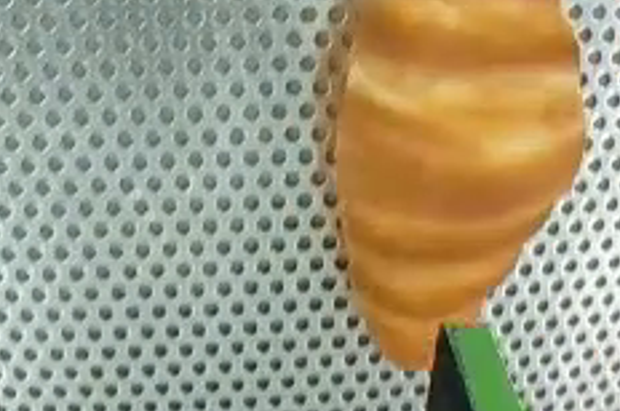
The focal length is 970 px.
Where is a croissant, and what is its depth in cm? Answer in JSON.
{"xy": [460, 100], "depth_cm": 23.3}
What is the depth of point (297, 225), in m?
0.289
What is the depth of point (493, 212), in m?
0.240
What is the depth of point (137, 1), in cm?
26.6
